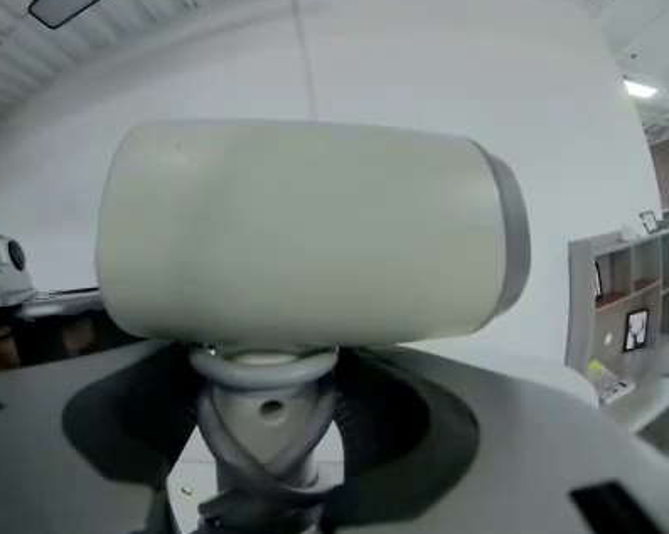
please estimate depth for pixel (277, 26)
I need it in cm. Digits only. 88.0
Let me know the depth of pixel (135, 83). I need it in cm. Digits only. 88.1
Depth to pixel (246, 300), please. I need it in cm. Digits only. 5.5
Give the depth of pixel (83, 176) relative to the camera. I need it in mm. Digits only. 911
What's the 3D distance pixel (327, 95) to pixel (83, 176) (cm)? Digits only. 138.9
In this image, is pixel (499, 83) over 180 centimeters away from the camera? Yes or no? No
